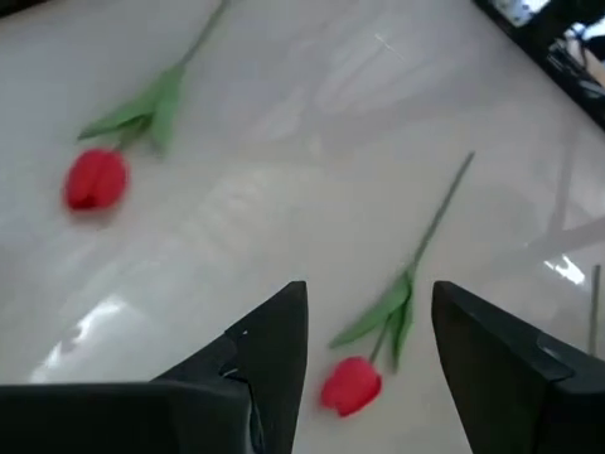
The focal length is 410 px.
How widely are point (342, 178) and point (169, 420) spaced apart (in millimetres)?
358

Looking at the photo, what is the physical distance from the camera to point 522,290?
41.8 centimetres

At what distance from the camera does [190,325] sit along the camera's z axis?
28.7 cm

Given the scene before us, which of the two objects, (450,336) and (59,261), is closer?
(450,336)

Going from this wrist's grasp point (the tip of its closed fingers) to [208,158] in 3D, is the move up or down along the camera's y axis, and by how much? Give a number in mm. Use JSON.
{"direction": "up", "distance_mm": 76}

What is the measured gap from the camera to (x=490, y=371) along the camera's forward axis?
0.07m

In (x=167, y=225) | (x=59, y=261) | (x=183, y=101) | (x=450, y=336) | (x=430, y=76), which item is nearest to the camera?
(x=450, y=336)

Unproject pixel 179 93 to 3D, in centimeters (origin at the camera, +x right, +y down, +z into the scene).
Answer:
(-10.3, -11.3, 35.5)

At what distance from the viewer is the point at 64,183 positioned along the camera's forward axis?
293 mm

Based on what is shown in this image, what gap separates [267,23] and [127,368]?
350 mm

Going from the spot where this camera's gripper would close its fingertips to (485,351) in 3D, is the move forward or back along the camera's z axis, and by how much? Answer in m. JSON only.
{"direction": "back", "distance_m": 0.036}

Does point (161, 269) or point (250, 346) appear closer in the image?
point (250, 346)

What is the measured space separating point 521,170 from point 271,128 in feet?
1.08

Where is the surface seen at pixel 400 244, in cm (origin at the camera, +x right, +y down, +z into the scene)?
(9.3, 1.6, 38.1)

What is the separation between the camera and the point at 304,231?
348 mm

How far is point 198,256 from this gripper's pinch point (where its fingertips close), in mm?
220

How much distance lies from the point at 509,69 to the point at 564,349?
0.63 metres

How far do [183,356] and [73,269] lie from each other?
9.1 cm

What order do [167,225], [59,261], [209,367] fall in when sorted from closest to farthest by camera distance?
[209,367] < [59,261] < [167,225]

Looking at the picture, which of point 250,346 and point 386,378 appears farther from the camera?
point 386,378

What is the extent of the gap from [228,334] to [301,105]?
13.93 inches

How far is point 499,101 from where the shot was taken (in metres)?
0.54

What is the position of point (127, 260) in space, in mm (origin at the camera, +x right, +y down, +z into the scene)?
(-119, 23, 289)

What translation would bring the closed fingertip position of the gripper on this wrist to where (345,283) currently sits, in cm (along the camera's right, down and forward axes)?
(1.9, 2.7, 23.5)

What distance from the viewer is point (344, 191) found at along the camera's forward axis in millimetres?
381

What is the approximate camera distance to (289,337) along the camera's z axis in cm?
8.0

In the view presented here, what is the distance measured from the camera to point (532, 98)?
0.57 metres
